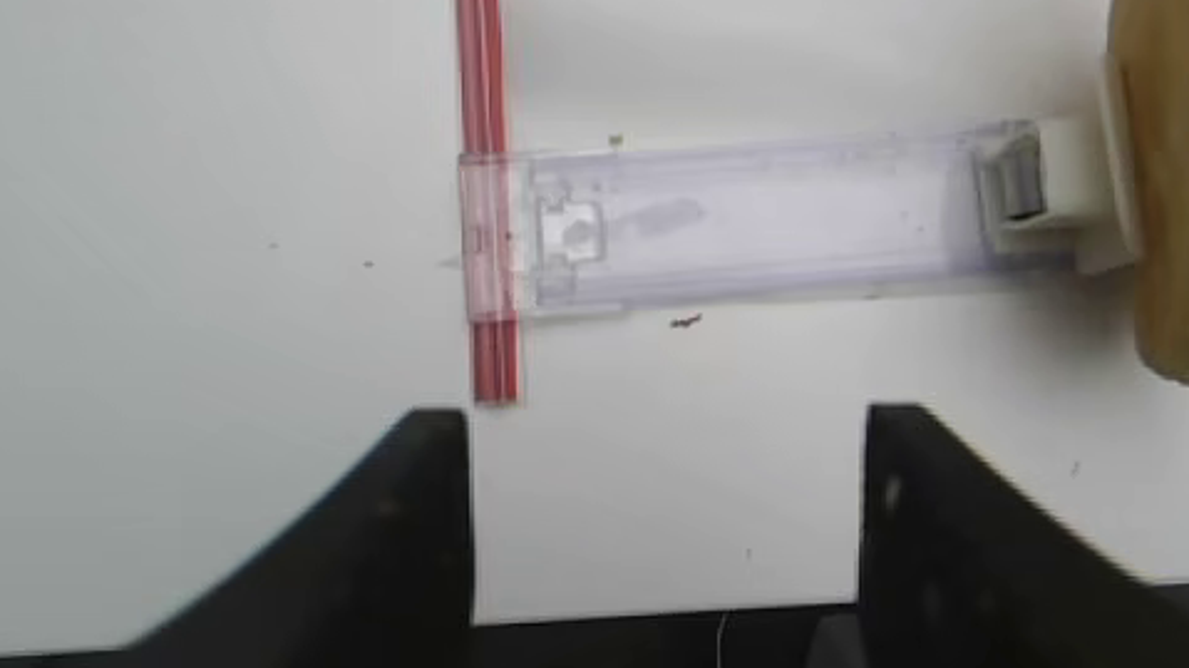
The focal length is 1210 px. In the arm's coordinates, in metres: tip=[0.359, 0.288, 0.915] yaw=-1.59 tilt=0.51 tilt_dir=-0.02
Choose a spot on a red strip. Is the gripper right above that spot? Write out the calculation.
Red strip: pixel (495, 338)
Spot straight below the gripper: (656, 431)
Gap right in the picture ≈ -0.037 m
Gap up in the picture ≈ 0.021 m
Picture right, in the arm's axes = (cos(yaw), sin(yaw)) = (cos(-1.59), sin(-1.59)) = (-0.019, -1.000)
Picture up, in the arm's axes = (-sin(yaw), cos(yaw)) = (1.000, -0.019)
Move = gap right × picture right + gap up × picture up = -0.037 × (-0.019, -1.000) + 0.021 × (1.000, -0.019) = (0.022, 0.037) m
Target = tip + move = (0.359, 0.288) + (0.022, 0.037) = (0.381, 0.325) m
Distance to move = √(0.022² + 0.037²) = 0.043 m
Lined up (within 0.02 m)? 0.043 ≥ 0.02, so no
